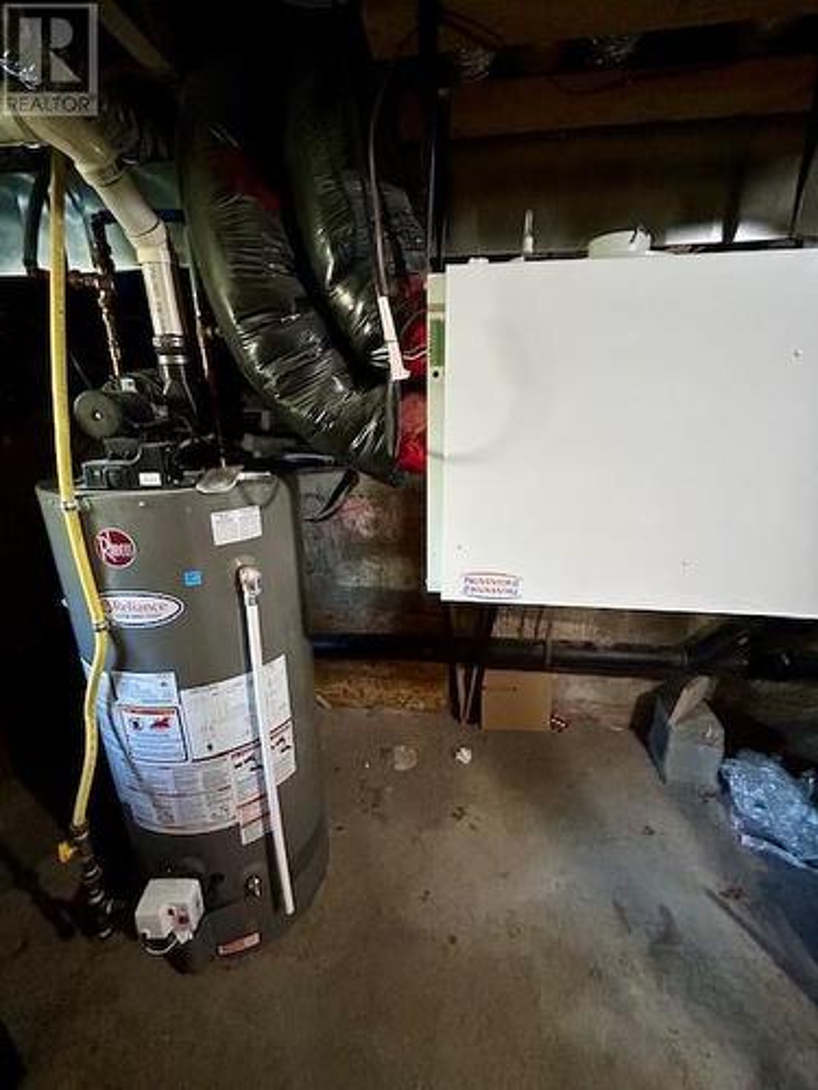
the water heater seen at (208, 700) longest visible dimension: 1.2m
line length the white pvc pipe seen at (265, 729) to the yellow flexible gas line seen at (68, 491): 0.8m
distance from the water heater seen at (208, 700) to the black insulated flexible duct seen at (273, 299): 1.0m
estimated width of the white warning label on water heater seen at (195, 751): 0.5m
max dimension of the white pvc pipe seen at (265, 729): 0.8m
